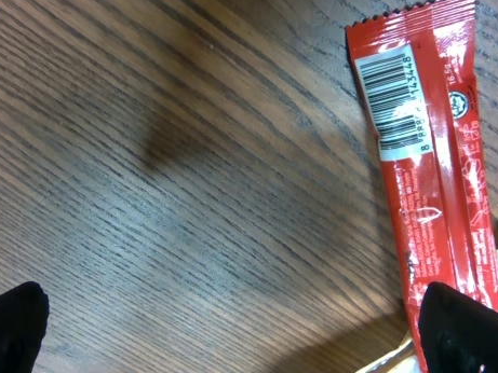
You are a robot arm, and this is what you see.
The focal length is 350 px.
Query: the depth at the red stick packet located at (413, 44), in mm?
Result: Looks like 100 mm.
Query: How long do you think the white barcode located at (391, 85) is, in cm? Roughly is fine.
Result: Estimated 3 cm.
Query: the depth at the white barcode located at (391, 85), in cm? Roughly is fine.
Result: The depth is 10 cm.
